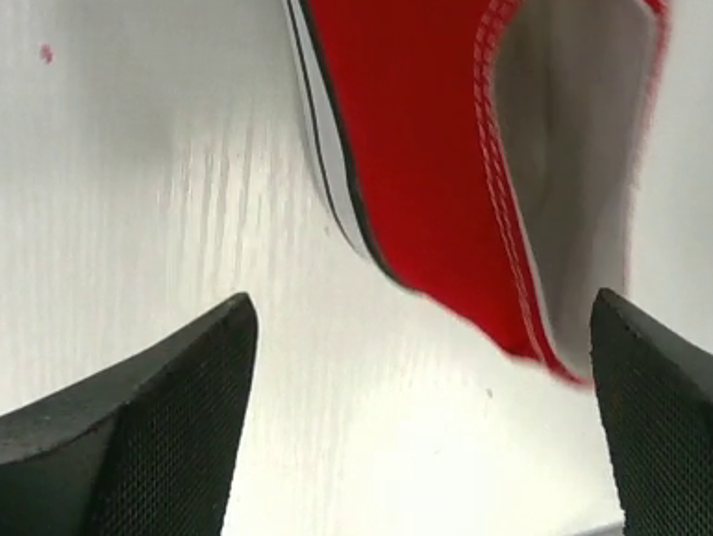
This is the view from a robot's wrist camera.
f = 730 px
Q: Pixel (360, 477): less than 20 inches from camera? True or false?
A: True.
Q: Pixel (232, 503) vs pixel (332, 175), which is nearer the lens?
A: Pixel (332, 175).
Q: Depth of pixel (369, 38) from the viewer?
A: 5.5 inches.
